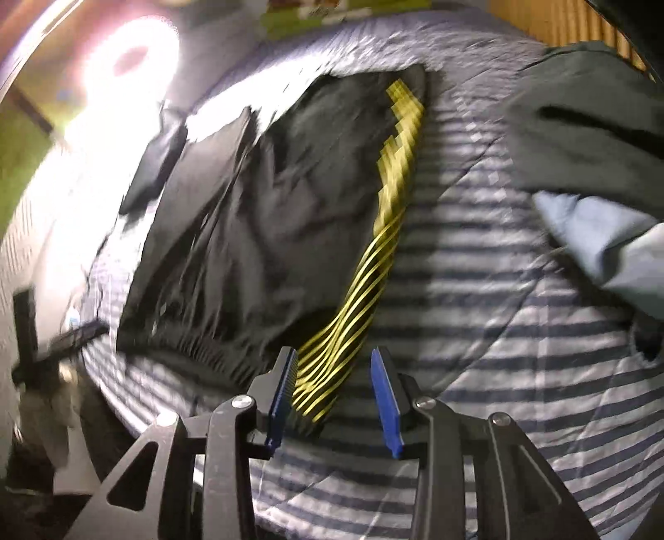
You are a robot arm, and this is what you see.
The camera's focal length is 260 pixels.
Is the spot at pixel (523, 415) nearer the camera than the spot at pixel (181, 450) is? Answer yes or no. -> no
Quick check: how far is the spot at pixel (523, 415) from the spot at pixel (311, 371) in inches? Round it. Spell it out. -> five inches
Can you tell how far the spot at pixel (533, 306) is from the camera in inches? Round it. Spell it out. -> five inches
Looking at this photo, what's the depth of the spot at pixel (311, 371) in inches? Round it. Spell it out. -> six inches
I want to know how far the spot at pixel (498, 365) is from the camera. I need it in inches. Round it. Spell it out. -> five inches
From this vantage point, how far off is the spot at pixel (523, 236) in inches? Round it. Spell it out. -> six inches
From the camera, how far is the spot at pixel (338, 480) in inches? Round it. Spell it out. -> six inches
